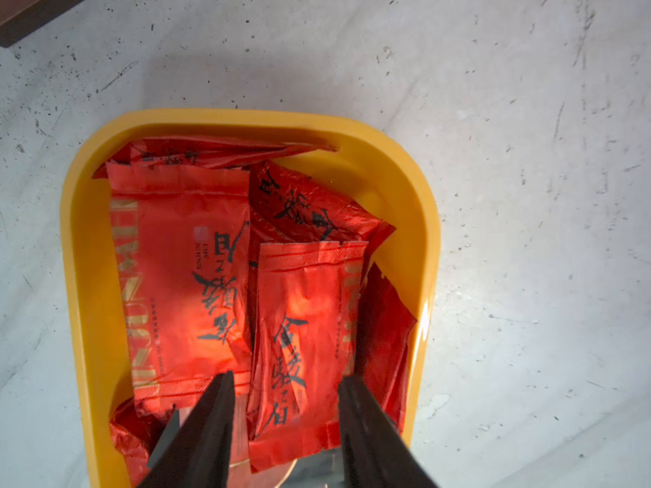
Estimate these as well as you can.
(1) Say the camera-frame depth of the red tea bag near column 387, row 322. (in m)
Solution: 0.138 m, roughly.
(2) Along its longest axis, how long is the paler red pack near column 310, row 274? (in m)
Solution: Around 0.102 m, longest side.
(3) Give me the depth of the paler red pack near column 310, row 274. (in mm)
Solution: It's 130 mm away.
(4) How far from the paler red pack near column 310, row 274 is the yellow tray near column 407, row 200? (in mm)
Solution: 52 mm
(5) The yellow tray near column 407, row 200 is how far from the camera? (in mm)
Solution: About 125 mm.
